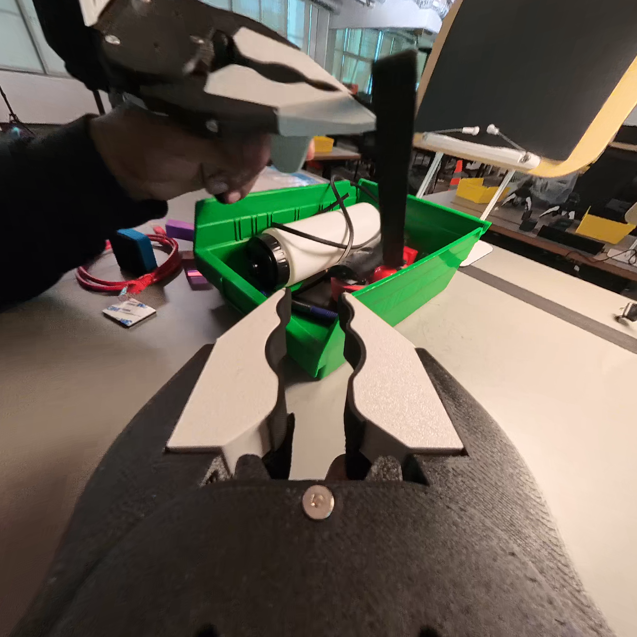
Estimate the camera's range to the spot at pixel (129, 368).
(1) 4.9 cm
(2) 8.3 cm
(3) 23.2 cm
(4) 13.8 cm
(3) 23.2 cm
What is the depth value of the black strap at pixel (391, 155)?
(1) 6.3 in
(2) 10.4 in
(1) 6.3 in
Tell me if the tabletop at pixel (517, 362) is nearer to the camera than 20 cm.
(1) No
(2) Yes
(1) No
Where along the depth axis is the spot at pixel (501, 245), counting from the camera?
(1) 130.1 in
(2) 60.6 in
(2) 60.6 in
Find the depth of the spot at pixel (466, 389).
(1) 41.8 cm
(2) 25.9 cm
(2) 25.9 cm
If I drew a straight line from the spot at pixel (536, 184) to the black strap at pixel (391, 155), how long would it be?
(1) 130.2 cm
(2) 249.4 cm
(2) 249.4 cm
